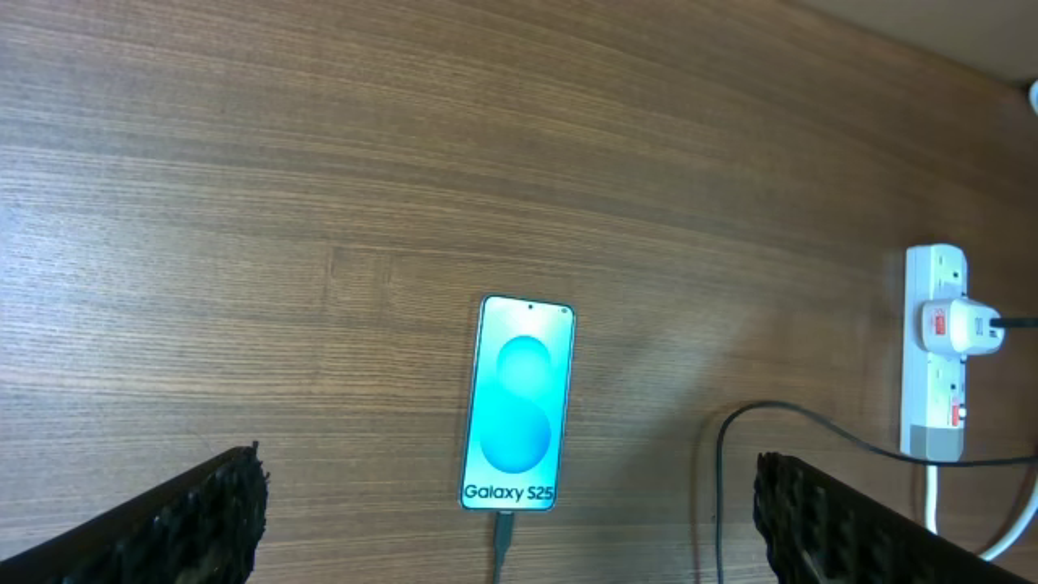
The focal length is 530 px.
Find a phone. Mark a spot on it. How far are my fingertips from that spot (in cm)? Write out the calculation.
Where the fingertips would meet: pixel (514, 479), depth ≈ 9.5 cm
Phone: pixel (527, 326), depth ≈ 37.3 cm
Forward = object depth - fingertip depth = 37.3 - 9.5 = 27.8 cm
Right of the fingertips ≈ 0.6 cm
Down from the fingertips ≈ -1.0 cm
Distance = √(forward² + right² + down²) = √(27.8² + 0.6² + (-1.0)²) = 27.8 cm
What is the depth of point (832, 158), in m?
0.50
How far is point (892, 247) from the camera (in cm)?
51.6
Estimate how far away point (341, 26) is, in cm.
35.2
